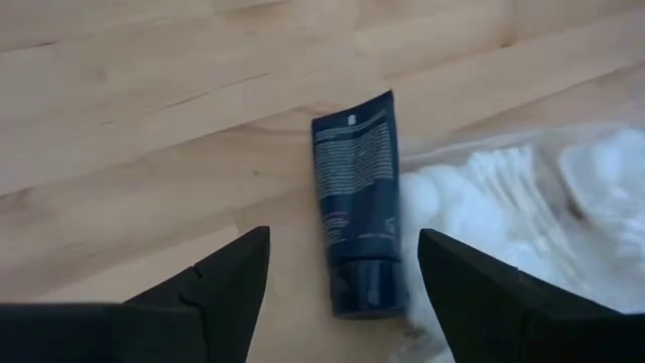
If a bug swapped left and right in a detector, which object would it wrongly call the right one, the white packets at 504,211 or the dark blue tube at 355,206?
the dark blue tube
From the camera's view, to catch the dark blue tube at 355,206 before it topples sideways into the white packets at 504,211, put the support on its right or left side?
right
